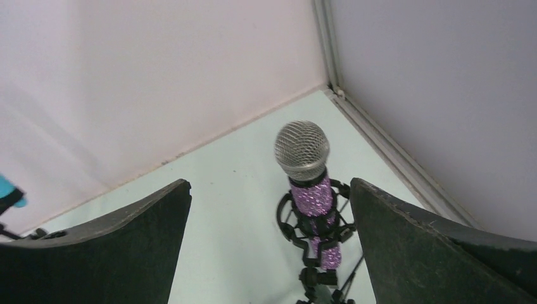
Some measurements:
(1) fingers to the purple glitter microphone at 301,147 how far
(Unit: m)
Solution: 0.100
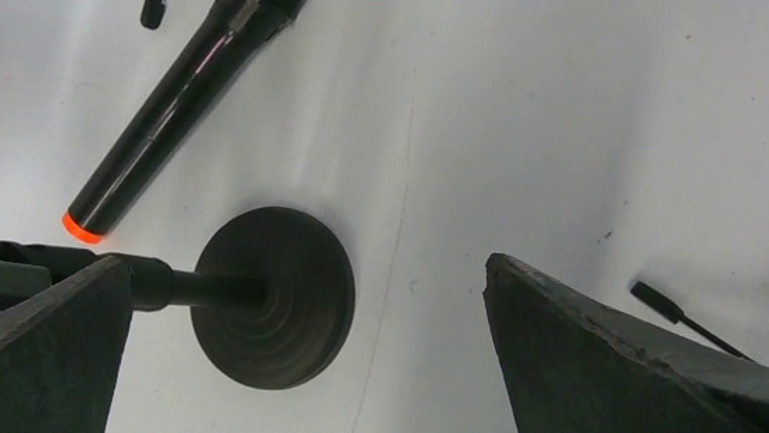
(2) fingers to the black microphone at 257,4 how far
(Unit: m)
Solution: 0.267
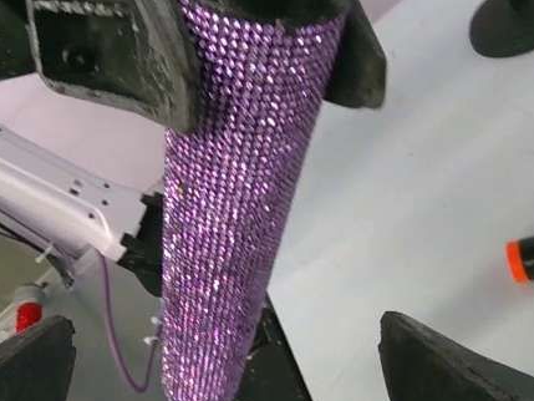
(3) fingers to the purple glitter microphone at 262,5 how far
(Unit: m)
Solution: 0.081
